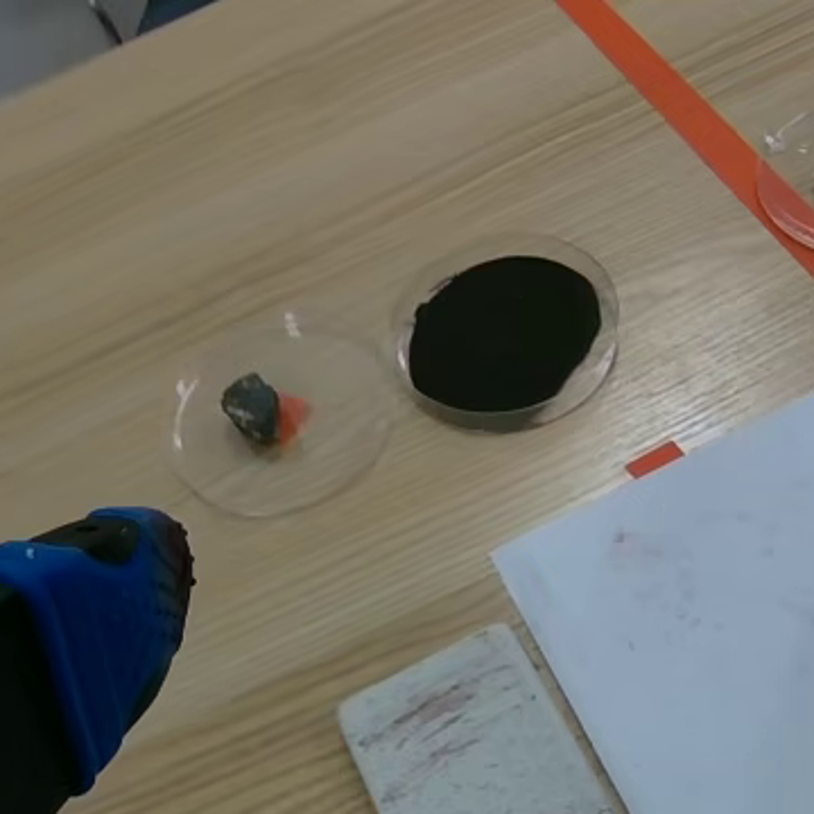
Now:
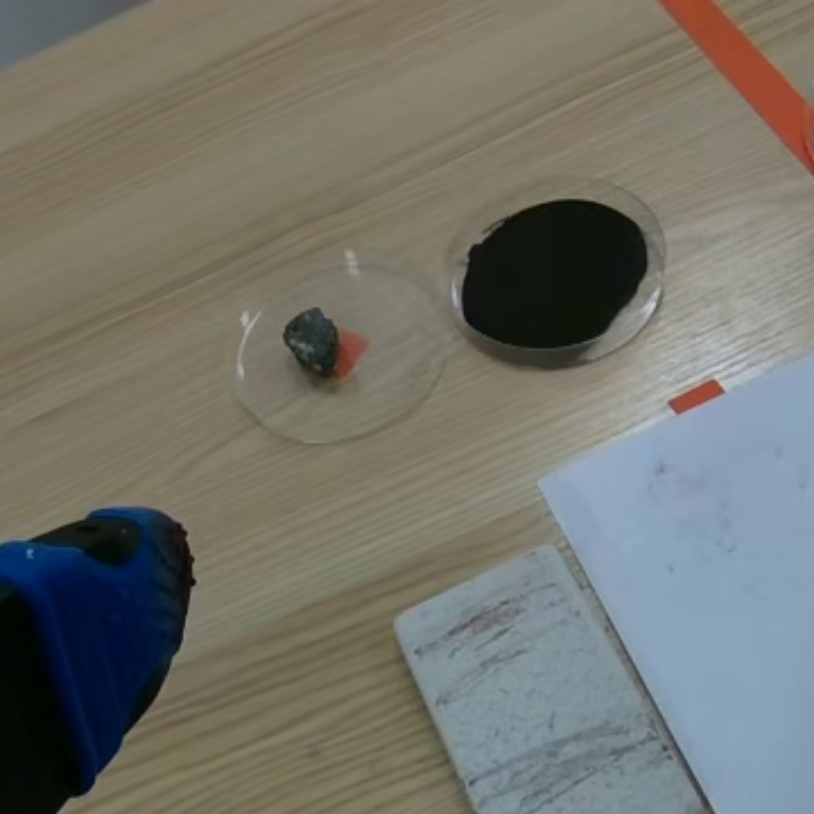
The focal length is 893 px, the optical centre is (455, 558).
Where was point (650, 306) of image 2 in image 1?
[604, 365]
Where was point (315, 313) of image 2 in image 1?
[253, 378]
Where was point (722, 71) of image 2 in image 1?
[671, 124]
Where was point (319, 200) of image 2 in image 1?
[261, 259]
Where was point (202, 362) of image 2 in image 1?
[138, 431]
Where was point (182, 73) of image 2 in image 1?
[121, 132]
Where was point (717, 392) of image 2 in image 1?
[676, 454]
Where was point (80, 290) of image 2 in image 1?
[11, 356]
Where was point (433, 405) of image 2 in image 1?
[379, 473]
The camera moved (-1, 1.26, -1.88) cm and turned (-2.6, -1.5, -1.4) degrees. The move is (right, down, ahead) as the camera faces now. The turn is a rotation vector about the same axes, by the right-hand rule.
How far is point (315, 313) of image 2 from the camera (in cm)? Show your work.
Match in image 1: (253, 378)
Lens distortion: small
With the camera's turn undone = (253, 378) rotated by (2.6, 1.5, 1.4) degrees = (280, 332)
Parallax in x = 280 - 315 = -35 px
Pixels from centre = 280 - 455 = -175 px
Depth = (focal length * move right - pixels from centre * move ahead) / parallax = (893 * (-1) - (-175) * (-1.88)) / (-35) = (-893 - 329) / (-35) = -1222 / (-35) = 34.9 cm
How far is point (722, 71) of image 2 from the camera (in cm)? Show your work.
Match in image 1: (671, 124)
Lens distortion: small
With the camera's turn undone = (671, 124) rotated by (2.6, 1.5, 1.4) degrees = (713, 75)
Parallax in x = 713 - 722 = -9 px, too small to triangulate
Depth by eye ≈ 39.3 cm
